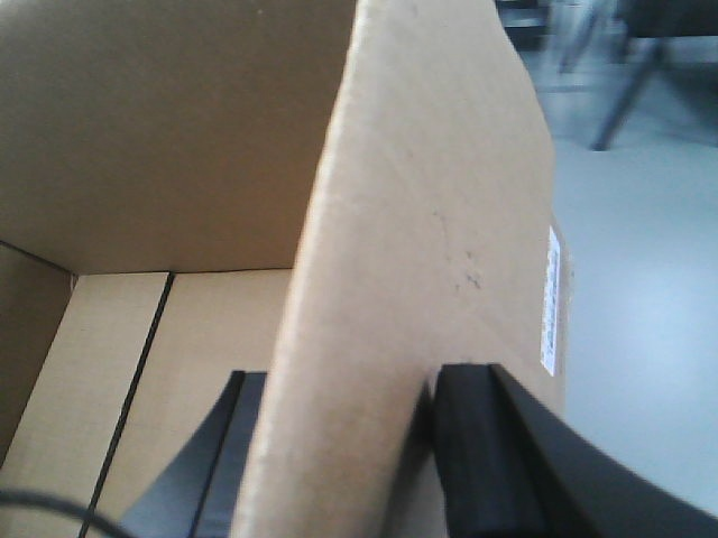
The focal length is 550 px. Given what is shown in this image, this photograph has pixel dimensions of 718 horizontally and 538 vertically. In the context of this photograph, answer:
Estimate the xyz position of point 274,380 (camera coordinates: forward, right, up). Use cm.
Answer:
(7.9, -1.2, -1.9)

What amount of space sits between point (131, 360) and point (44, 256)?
0.314 feet

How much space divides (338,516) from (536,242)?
145 mm

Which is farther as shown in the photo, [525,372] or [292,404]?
[525,372]

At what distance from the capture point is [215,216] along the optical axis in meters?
0.304

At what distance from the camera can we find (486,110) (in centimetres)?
14.9

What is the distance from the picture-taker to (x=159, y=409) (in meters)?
0.359

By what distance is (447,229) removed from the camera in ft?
0.396

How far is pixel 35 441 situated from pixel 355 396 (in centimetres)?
37.9

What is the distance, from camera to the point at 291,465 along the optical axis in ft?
0.246

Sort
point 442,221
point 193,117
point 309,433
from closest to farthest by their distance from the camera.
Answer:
1. point 309,433
2. point 442,221
3. point 193,117

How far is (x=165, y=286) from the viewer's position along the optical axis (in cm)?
40.1

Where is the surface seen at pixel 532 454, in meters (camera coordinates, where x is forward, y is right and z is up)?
(0.078, 0.025, -0.029)

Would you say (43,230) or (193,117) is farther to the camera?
(43,230)

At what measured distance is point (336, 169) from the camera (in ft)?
0.314

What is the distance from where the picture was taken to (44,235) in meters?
0.360

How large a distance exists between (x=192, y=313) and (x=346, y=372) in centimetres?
32.3
